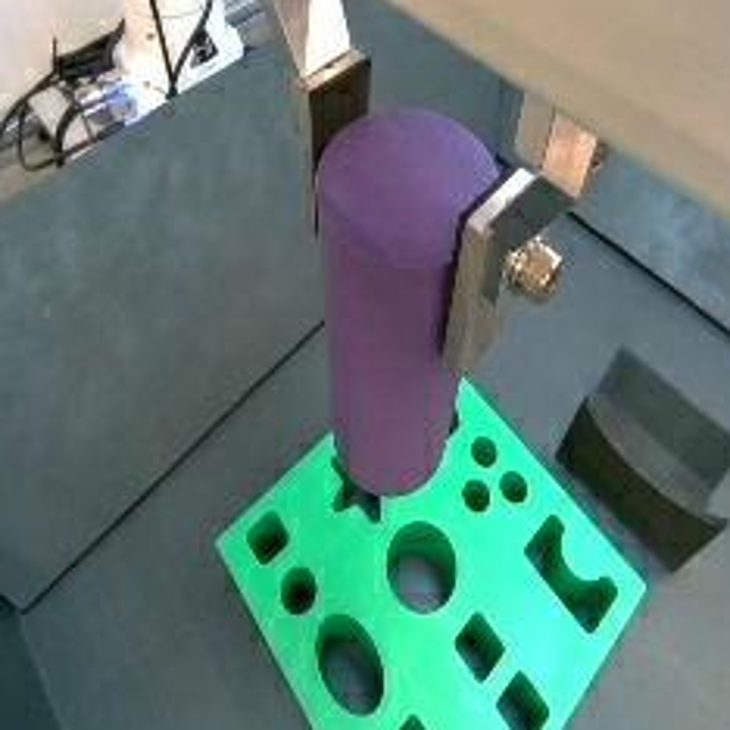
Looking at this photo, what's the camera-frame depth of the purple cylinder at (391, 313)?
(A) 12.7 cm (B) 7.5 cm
A
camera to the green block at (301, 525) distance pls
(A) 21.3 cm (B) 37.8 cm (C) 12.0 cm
B
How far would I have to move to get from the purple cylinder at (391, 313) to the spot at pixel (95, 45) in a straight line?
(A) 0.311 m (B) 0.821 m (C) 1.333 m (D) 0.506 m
B
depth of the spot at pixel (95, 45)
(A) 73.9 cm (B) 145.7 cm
A
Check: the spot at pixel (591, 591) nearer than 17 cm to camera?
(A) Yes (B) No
B
